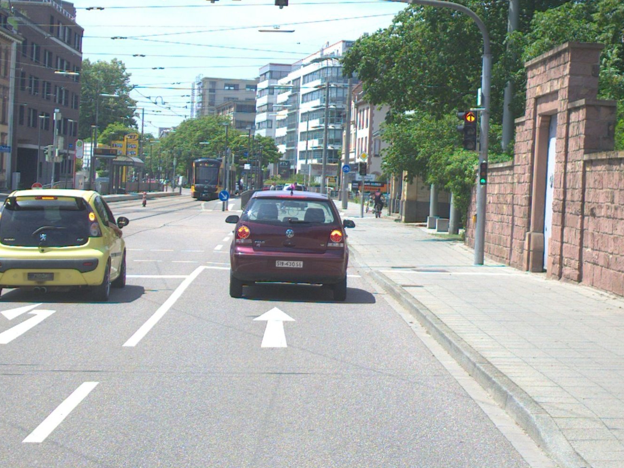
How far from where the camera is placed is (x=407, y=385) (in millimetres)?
12774

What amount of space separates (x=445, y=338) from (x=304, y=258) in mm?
5112

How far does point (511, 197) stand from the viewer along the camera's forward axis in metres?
35.7

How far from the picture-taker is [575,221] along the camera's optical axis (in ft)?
86.5

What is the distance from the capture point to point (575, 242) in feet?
86.3

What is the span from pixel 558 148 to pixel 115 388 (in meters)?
18.7

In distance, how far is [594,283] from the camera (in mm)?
24676

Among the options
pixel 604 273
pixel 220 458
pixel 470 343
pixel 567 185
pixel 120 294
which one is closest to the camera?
pixel 220 458

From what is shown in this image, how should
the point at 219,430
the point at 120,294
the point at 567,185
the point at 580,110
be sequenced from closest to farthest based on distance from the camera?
the point at 219,430 < the point at 120,294 < the point at 580,110 < the point at 567,185

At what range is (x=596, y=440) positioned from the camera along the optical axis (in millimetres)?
9570

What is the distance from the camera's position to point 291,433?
33.2 feet

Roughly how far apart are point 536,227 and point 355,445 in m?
21.5

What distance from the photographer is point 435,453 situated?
9402 mm

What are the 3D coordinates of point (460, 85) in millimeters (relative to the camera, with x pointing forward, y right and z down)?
(46599, 4287, -4250)

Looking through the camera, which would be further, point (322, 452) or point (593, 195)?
point (593, 195)

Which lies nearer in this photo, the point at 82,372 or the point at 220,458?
the point at 220,458

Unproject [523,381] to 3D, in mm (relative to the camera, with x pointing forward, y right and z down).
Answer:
(12009, 1568, 1088)

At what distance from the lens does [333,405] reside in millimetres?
11412

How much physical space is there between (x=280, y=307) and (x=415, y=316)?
72.0 inches

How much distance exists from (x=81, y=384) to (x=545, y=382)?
3.55m

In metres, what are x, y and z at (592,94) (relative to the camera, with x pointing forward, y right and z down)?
(26.23, 4.54, -2.24)

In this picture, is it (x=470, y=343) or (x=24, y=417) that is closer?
(x=24, y=417)

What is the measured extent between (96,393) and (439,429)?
284cm
